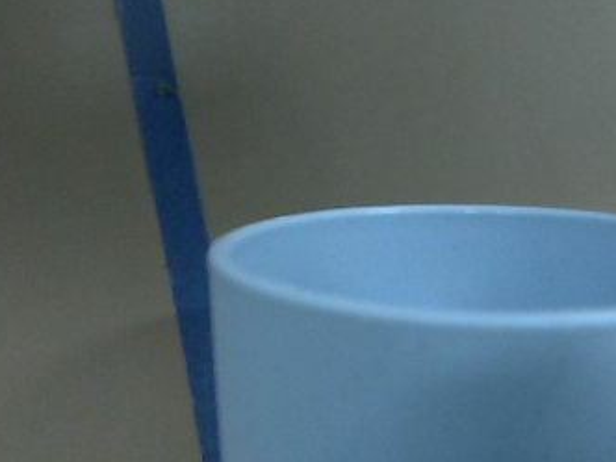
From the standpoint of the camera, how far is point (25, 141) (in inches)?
7.81

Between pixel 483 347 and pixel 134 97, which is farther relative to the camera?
pixel 134 97

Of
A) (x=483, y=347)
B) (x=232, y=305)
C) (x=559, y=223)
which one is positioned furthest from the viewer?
(x=559, y=223)

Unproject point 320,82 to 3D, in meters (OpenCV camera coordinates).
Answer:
(0.003, -0.035, 0.203)

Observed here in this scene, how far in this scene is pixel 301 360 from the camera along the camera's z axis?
0.378ft

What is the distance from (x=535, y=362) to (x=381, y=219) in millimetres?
87

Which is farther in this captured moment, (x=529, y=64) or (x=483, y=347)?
(x=529, y=64)

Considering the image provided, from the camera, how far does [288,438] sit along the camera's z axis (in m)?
0.118

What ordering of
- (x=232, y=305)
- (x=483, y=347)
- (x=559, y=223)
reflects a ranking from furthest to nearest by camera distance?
(x=559, y=223), (x=232, y=305), (x=483, y=347)

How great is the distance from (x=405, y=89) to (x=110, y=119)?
0.225 ft

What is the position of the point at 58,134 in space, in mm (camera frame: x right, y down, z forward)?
(-55, -22, 199)

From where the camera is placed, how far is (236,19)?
202 millimetres

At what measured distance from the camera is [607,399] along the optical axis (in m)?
0.109

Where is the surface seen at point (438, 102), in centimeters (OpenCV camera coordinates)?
(3.2, -3.1, 20.6)

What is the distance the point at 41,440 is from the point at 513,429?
12.7cm

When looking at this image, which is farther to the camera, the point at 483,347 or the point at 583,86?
the point at 583,86

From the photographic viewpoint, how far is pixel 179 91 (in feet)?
0.660

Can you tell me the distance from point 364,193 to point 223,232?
0.034 meters

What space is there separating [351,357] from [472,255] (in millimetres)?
74

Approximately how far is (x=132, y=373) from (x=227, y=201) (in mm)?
44

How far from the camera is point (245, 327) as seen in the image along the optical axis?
128 mm

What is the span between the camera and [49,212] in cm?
19.8

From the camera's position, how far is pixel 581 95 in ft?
0.683
